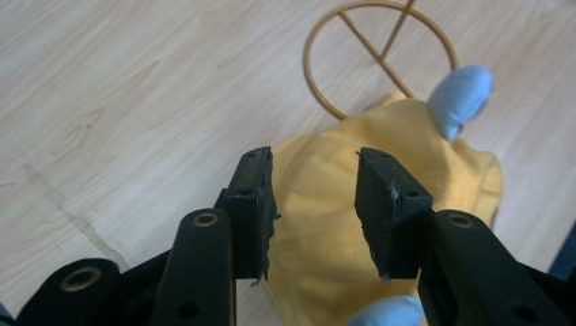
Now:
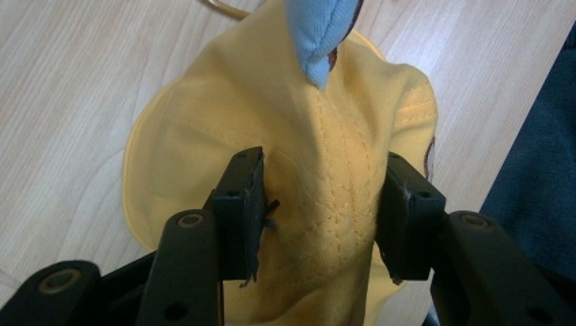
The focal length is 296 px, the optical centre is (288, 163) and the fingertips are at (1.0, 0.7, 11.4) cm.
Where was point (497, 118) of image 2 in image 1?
[548, 219]
